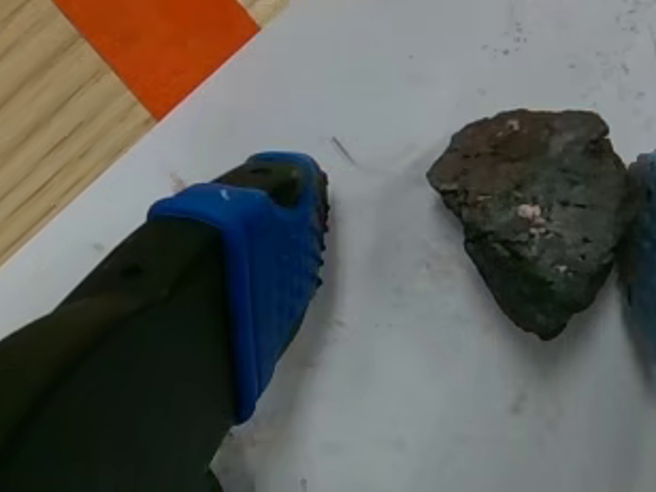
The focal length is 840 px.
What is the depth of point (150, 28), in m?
0.12
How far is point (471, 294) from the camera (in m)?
0.12
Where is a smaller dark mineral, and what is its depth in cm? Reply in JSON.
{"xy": [531, 179], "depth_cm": 10.2}
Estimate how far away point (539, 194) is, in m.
0.10
